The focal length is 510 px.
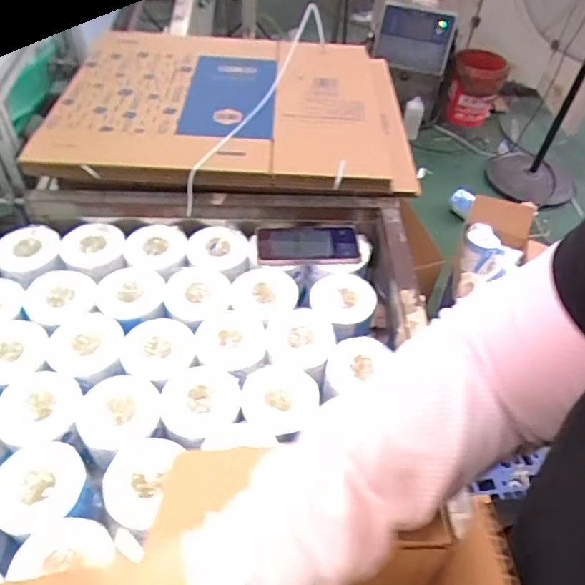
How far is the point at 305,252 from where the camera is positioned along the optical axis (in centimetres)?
80.7

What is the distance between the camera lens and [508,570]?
213 millimetres

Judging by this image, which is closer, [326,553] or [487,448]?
[326,553]

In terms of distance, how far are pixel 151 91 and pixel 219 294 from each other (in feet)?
1.47

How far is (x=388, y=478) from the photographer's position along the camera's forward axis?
283 mm

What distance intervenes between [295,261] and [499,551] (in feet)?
1.99

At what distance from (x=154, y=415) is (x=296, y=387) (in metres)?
0.18

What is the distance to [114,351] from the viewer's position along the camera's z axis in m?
0.68

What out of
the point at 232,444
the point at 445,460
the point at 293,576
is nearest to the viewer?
the point at 293,576

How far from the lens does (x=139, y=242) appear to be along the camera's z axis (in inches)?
32.01

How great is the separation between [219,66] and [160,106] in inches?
7.39

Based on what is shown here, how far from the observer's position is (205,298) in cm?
75.4

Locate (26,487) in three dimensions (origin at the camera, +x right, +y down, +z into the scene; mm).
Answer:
(-292, 214, 555)

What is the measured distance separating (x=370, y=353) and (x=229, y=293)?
227 millimetres

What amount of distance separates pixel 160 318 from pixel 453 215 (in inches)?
88.87

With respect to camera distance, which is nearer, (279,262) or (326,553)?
(326,553)

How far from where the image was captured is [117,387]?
637 millimetres

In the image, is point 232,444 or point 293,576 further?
point 232,444

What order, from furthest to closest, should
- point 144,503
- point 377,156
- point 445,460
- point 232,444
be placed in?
1. point 377,156
2. point 232,444
3. point 144,503
4. point 445,460

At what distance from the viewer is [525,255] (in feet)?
6.16

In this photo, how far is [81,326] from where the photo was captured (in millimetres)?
699

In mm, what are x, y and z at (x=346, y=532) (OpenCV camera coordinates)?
(29, 127, 267)

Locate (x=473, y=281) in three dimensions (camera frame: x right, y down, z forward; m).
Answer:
(0.584, -0.036, 1.628)
